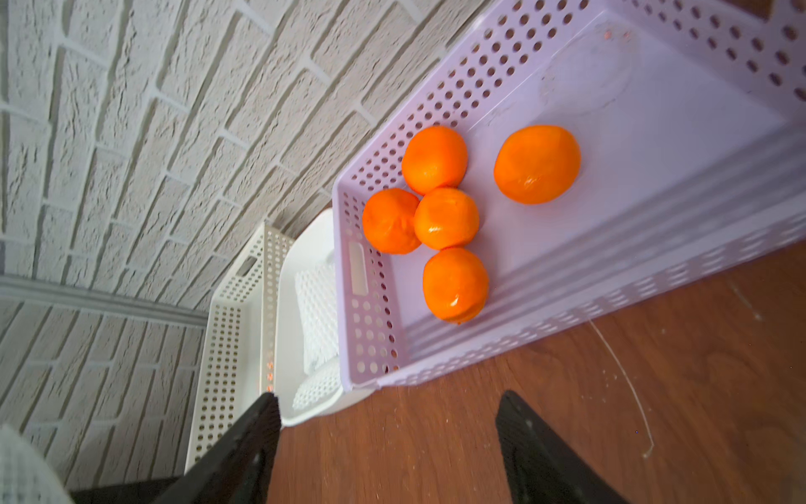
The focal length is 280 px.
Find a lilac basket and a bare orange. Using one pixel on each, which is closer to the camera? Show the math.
Lilac basket: at (673, 85), depth ~ 20.7 cm
Bare orange: at (454, 274), depth ~ 24.1 cm
Comparison: 20.7 < 24.1
Answer: lilac basket
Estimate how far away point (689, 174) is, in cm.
18.5
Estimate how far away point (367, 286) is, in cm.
31.8
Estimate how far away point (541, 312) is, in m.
0.150
